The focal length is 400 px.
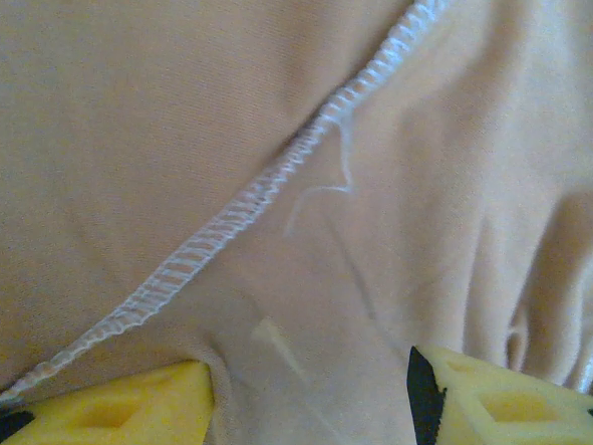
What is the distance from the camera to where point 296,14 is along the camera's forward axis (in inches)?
3.20

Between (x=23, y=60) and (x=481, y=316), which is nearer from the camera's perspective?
(x=23, y=60)

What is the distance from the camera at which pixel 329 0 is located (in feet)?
0.273

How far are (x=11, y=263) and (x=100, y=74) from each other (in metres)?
0.038

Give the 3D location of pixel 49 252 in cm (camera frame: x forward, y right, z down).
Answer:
(7.5, -4.7, 0.6)

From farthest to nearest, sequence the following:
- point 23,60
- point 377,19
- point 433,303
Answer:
point 433,303, point 377,19, point 23,60

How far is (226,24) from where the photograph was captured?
0.251ft

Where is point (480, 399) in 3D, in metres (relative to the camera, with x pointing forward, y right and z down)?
(0.069, 0.033, 0.031)

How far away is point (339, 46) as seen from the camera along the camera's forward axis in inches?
3.41

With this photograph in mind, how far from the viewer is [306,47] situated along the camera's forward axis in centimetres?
8.4

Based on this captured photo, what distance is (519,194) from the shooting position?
11.9 cm

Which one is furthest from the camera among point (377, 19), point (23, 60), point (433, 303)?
point (433, 303)

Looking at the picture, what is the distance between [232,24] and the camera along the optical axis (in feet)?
0.253

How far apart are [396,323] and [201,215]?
0.064 meters

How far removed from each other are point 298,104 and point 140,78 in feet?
0.105

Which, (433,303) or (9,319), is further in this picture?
(433,303)

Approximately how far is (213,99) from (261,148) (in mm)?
14

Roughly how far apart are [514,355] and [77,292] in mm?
140

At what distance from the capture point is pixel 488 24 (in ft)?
0.329

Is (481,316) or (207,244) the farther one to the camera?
(481,316)

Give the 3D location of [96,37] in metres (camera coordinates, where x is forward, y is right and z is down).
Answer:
(0.069, -0.035, -0.033)

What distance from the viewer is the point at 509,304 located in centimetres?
13.1
